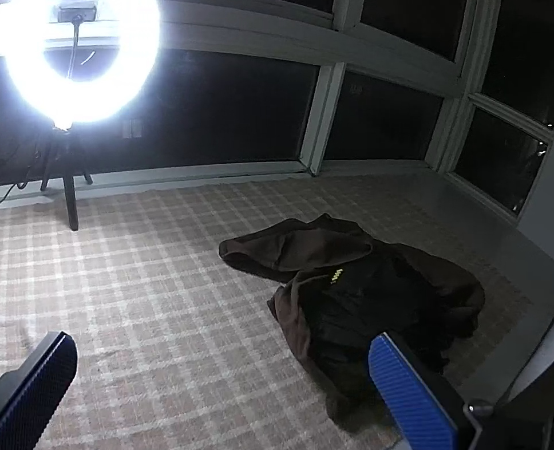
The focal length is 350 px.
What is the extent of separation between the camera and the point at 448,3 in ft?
3.394

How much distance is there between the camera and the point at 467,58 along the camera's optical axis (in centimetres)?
122.5

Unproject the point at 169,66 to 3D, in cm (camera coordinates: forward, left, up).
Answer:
(70.1, 22.9, 35.6)

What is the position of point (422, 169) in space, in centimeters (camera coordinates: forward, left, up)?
(144.9, -64.9, 24.3)

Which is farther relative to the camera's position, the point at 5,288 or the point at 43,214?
the point at 43,214

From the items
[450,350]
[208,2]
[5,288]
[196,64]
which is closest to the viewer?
[5,288]

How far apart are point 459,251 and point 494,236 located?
0.304m

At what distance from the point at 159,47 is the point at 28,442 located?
0.723 metres

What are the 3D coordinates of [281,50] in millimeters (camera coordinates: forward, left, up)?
(769, -23, 416)

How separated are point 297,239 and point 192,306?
0.732ft

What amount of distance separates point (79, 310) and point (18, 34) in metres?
0.467

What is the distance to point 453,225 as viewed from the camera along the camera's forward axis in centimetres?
100.8

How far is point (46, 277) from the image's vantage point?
18.19 inches

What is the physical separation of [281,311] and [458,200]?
1039mm

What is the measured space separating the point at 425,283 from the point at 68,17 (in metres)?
0.739

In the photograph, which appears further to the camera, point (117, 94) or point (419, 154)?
point (419, 154)

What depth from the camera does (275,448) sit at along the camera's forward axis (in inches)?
13.52

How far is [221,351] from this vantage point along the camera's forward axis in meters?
0.446

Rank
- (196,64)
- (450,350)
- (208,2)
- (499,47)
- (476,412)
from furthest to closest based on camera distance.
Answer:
(499,47) → (196,64) → (208,2) → (450,350) → (476,412)

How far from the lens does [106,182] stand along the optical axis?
0.726 m

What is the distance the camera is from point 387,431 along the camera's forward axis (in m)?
0.393

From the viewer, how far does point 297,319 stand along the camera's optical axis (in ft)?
1.461

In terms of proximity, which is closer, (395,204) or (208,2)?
(208,2)
